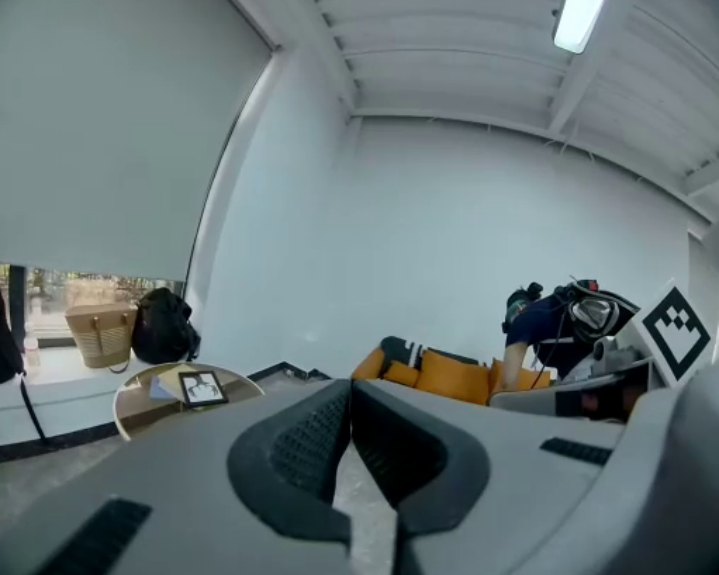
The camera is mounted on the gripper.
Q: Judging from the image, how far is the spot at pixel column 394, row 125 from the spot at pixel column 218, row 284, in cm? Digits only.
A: 225.9
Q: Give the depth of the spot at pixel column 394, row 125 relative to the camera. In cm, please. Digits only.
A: 192.3
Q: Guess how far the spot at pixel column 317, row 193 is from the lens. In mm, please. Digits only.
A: 1863
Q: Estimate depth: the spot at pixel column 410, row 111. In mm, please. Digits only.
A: 1746
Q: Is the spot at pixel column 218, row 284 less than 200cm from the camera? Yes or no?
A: Yes.
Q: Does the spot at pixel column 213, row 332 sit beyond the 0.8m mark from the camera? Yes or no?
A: Yes.
